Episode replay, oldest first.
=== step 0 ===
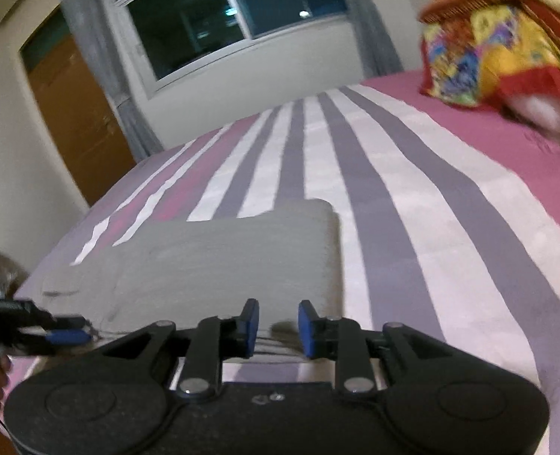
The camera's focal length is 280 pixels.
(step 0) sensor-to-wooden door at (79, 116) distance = 179.0 cm
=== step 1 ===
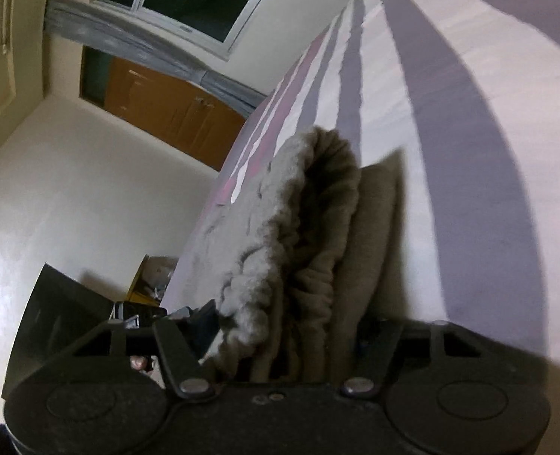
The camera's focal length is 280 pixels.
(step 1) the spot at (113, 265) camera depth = 194.6 cm
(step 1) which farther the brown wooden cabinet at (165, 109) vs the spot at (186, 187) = the spot at (186, 187)
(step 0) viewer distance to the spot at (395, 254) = 22.6 cm
